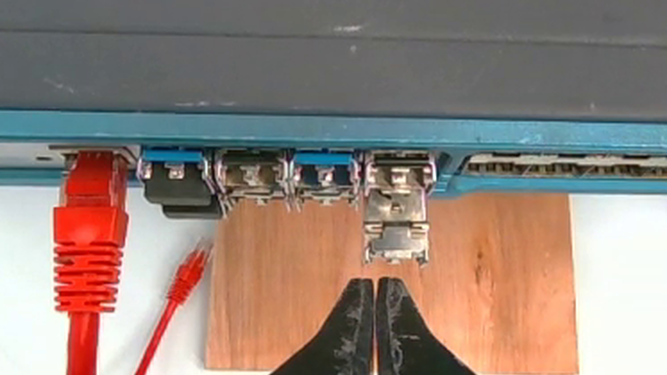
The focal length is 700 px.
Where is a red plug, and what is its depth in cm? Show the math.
Position in the image: (92, 224)
Endpoints: (55, 280), (118, 282)
Size in pixels = √((118 − 55)² + (282 − 280)²) = 63 px
Real size ≈ 1.3 cm
Distance from the camera = focal length × real size ÷ size in pixels = 700 × 1.3 ÷ 63 = 14.4 cm
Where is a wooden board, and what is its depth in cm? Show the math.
Position in the image: (492, 291)
Endpoints: (213, 284), (573, 284)
Size in pixels = 573 − 213 = 360 px
Real size ≈ 21.9 cm
Distance from the camera = focal length × real size ÷ size in pixels = 700 × 21.9 ÷ 360 = 42.6 cm
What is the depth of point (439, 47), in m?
0.135
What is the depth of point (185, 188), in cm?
13.8
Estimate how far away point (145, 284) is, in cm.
42.8
